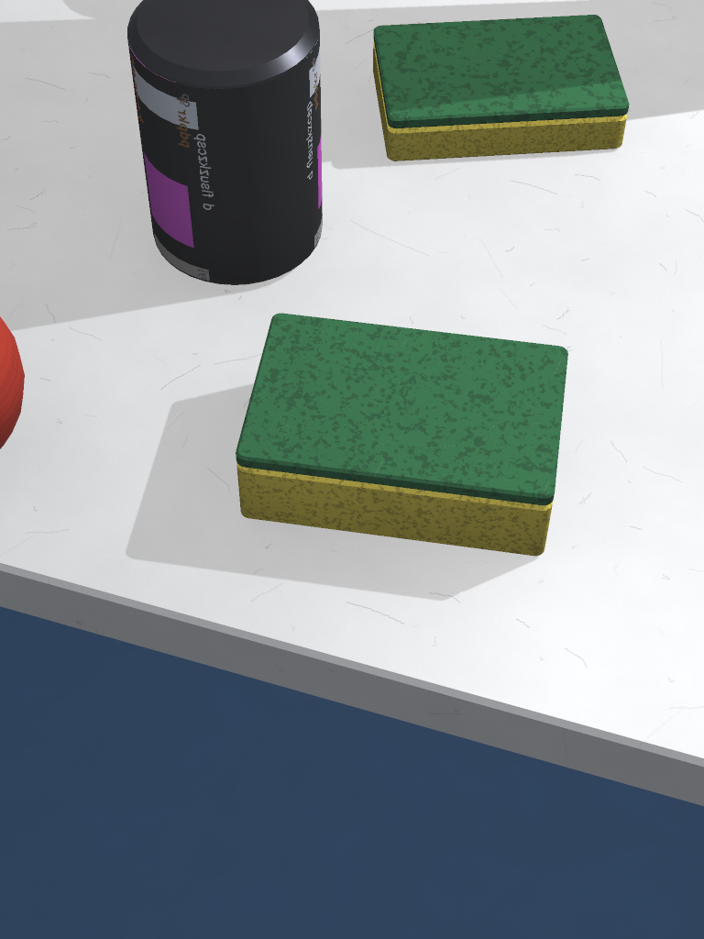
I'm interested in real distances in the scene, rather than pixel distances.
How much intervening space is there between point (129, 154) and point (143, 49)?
0.432ft

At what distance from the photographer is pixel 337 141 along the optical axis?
0.709m

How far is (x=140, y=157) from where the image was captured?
0.702 m

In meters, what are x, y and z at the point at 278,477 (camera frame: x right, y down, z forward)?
(-0.026, 0.003, 0.547)

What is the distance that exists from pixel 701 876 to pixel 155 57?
110.6 cm

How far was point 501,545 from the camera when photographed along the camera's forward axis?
557mm

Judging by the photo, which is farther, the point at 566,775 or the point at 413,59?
the point at 566,775

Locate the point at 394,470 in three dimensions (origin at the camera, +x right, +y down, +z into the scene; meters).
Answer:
(0.015, 0.000, 0.538)

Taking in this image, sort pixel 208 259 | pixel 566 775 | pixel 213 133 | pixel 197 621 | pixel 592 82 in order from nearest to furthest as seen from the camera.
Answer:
pixel 197 621 < pixel 213 133 < pixel 208 259 < pixel 592 82 < pixel 566 775

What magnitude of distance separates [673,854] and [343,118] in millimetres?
964

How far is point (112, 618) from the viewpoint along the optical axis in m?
0.560

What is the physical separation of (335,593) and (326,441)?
5.5cm

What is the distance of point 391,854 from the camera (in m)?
1.458

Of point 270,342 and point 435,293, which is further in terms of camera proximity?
point 435,293

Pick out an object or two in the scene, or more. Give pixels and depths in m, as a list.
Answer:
- can (230, 133): 0.581 m

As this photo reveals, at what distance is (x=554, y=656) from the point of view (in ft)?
1.753

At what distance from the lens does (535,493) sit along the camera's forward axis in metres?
0.532

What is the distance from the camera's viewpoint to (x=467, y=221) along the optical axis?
0.675 metres
